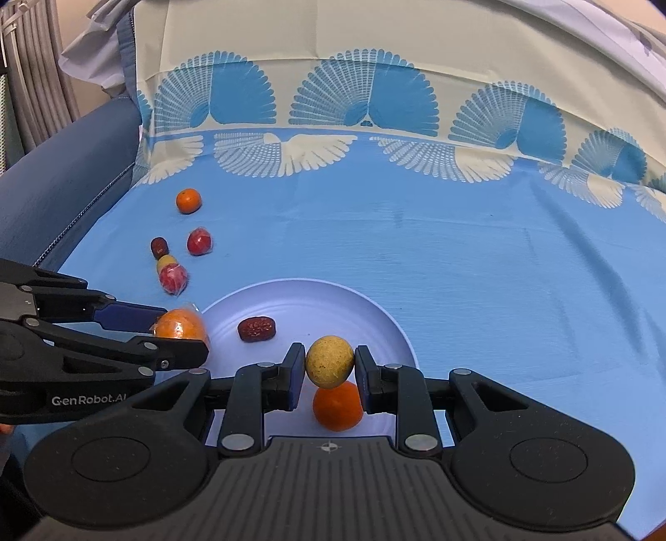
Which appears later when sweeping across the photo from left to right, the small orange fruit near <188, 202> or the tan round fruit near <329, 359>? The tan round fruit
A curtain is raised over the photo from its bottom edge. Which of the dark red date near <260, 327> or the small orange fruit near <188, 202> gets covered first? The dark red date
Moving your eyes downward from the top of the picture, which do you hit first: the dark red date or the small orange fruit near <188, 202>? The small orange fruit
